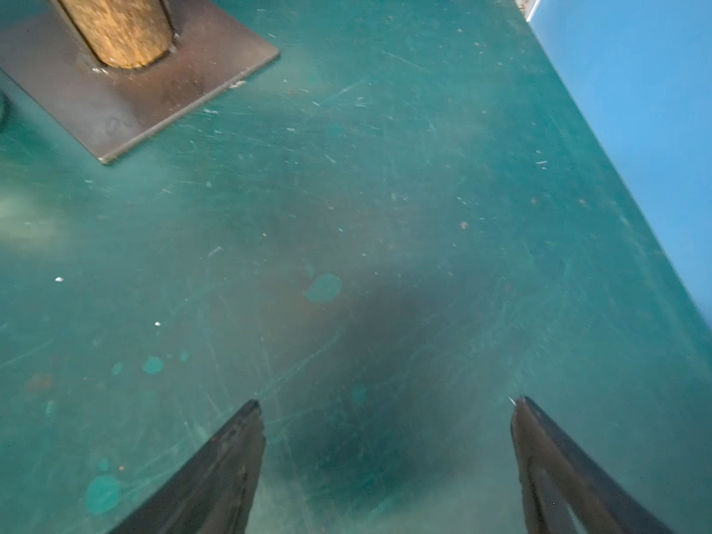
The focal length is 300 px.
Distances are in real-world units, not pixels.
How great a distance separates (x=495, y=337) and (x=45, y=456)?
0.217 meters

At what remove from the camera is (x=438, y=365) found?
0.531ft

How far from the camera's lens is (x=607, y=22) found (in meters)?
0.248

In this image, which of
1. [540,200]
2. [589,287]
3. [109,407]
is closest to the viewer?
[109,407]

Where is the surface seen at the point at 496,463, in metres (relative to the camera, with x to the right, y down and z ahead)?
(0.070, 0.090, 0.144)

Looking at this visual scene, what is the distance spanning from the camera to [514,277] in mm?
187

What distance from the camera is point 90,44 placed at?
0.220 metres

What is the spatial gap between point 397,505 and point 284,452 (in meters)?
0.056

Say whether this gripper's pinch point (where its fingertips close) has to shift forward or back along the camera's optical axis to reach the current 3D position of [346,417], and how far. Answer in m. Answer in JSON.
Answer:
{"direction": "forward", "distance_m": 0.053}

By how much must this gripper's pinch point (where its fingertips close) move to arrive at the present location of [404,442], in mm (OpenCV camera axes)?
(16, 32, 50)

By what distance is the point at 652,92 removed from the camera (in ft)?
0.715

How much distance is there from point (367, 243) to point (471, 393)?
9.9 centimetres

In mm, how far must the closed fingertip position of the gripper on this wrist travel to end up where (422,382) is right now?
68

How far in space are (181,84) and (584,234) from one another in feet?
1.033

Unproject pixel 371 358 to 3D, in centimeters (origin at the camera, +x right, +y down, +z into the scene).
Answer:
(0.9, 4.5, 16.1)

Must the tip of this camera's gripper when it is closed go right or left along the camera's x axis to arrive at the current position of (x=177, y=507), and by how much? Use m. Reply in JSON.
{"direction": "left", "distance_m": 0.046}

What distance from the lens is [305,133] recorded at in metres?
0.222

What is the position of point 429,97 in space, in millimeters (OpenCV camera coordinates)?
(64, -136, 250)

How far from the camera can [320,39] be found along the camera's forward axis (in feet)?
0.880

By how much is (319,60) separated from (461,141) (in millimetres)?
138

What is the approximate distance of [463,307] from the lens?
17.6 cm

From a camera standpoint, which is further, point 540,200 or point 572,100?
point 572,100

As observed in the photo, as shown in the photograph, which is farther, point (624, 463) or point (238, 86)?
point (238, 86)

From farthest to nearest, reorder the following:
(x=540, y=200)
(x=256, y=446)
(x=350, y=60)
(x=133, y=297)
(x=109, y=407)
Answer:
1. (x=350, y=60)
2. (x=540, y=200)
3. (x=133, y=297)
4. (x=109, y=407)
5. (x=256, y=446)

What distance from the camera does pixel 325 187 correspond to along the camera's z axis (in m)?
0.204

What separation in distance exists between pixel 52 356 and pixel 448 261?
8.27 inches

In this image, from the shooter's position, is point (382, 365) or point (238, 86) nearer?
point (382, 365)
